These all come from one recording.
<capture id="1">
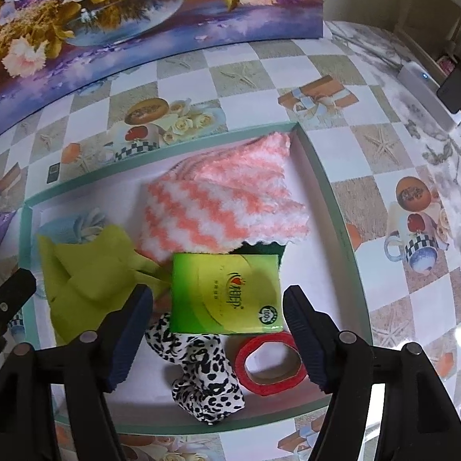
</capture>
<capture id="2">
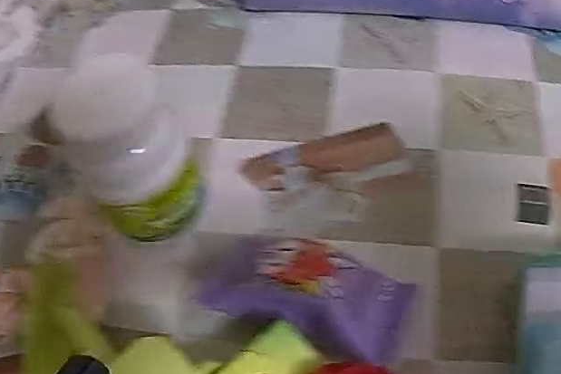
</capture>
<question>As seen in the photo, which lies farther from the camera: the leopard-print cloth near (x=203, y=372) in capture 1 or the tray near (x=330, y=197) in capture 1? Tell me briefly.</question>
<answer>The tray is further.</answer>
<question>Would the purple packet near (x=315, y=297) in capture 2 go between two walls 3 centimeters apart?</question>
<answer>no</answer>
